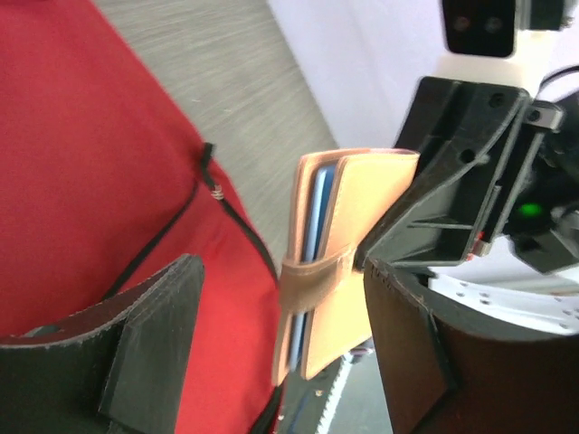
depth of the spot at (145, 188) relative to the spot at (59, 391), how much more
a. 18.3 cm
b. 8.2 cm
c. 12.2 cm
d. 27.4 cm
a
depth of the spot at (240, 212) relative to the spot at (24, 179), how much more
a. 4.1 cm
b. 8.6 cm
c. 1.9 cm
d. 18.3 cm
d
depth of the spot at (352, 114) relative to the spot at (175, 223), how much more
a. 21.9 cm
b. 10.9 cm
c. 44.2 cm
c
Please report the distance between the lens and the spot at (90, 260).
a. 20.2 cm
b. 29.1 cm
a
